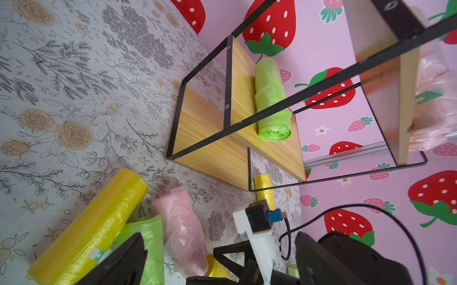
In a Ken Burns effect going from the yellow plastic roll located at (72, 256) to the green roll located at (275, 127), does the view drift left or right?
Right.
To stop the yellow plastic roll located at (72, 256) from being pushed sideways into the green roll located at (275, 127), which side of the yellow plastic roll located at (72, 256) should a stopper go on, left or right, as the camera sees it?
Right.
